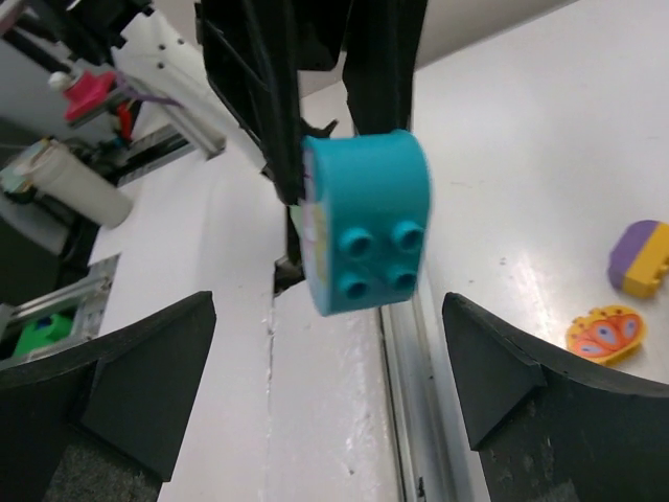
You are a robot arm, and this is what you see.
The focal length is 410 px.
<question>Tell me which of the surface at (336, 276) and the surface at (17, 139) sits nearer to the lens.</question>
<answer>surface at (336, 276)</answer>
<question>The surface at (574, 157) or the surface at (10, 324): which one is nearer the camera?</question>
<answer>surface at (574, 157)</answer>
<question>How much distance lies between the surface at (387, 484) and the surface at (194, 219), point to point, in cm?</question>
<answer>55.6</answer>
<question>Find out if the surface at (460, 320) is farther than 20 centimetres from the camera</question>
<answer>Nope</answer>
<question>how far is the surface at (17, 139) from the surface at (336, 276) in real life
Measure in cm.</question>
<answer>288.5</answer>
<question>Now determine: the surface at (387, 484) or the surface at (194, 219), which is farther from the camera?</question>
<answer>surface at (194, 219)</answer>
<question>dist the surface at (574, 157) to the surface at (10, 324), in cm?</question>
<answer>102.5</answer>
